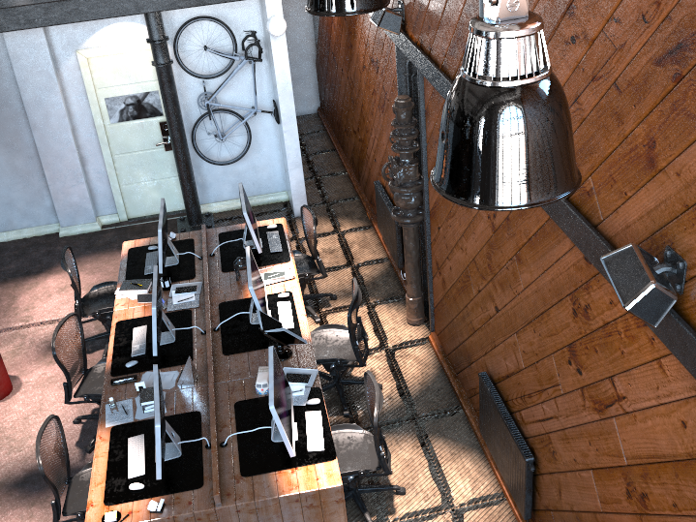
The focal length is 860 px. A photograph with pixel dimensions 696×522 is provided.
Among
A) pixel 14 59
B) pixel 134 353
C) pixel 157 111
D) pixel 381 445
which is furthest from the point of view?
pixel 157 111

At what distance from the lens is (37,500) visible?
22.9 ft

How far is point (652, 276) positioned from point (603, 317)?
0.94m

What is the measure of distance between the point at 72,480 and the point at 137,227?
5.08m

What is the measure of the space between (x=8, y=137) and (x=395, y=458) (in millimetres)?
6477

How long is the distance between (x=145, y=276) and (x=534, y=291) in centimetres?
450

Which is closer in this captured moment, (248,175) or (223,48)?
(223,48)

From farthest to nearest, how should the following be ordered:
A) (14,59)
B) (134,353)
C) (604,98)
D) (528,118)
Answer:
(14,59), (134,353), (604,98), (528,118)

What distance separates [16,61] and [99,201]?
2.00m

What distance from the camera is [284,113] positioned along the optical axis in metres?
10.3

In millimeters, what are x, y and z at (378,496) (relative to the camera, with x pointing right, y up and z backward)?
(236, -1848, -6690)

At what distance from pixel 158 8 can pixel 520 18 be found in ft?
23.3

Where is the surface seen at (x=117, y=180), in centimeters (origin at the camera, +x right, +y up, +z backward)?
(-293, 102, -1099)

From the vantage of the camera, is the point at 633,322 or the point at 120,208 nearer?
the point at 633,322

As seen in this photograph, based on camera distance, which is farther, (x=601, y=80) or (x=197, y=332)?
(x=197, y=332)

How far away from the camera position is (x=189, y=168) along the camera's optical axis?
417 inches

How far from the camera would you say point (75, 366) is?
24.5 feet

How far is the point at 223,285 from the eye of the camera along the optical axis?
822 cm

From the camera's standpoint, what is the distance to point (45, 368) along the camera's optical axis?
856cm

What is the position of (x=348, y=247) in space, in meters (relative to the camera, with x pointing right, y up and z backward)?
(0.01, 0.16, -10.16)

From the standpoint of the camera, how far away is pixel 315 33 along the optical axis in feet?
44.0

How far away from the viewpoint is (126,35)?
10192 mm

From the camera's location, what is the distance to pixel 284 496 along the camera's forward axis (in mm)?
5773
